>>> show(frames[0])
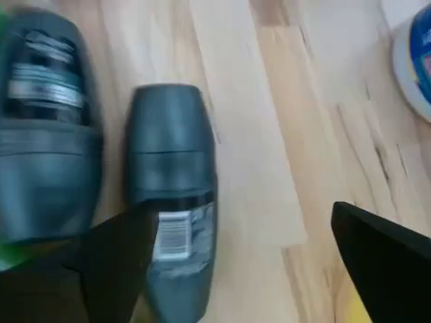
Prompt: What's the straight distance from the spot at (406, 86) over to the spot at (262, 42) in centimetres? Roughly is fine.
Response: It's about 12 centimeters.

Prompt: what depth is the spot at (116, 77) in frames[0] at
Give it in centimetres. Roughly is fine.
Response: I'd estimate 17 centimeters.

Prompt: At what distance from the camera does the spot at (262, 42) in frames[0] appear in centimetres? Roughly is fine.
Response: Roughly 20 centimeters.

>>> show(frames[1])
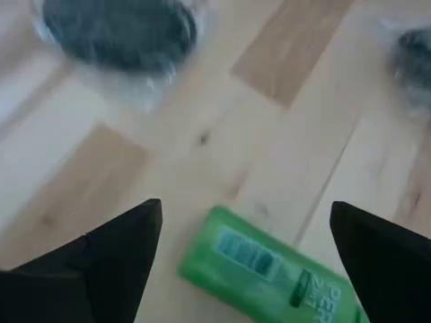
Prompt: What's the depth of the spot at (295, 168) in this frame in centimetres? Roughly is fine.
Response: The depth is 18 centimeters.

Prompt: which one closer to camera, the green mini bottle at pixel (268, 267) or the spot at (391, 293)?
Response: I'd say the spot at (391, 293).

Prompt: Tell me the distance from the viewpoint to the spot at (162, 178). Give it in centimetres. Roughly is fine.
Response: It's 17 centimeters away.

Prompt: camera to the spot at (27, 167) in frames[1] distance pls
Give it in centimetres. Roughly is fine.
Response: That's 16 centimeters.

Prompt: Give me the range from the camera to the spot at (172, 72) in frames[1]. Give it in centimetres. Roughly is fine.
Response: Depth: 19 centimeters.

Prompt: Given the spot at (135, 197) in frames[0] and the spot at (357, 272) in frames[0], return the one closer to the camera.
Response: The spot at (357, 272) in frames[0] sits closer.

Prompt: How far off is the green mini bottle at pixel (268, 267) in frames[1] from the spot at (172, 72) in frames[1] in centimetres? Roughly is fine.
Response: Around 13 centimeters, point to point.

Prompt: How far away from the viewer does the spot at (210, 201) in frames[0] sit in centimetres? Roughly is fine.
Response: Somewhere near 14 centimeters.

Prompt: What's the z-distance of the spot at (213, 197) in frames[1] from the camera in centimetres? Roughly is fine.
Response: The depth is 16 centimeters.

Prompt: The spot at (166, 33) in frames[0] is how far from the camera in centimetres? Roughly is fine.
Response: About 18 centimeters.

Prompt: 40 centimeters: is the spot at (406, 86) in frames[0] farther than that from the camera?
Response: No

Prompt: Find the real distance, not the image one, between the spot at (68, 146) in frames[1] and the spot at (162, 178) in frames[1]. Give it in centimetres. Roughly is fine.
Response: The distance is about 6 centimeters.

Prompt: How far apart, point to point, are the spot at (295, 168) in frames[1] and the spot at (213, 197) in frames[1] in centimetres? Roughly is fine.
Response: 5 centimeters or so.

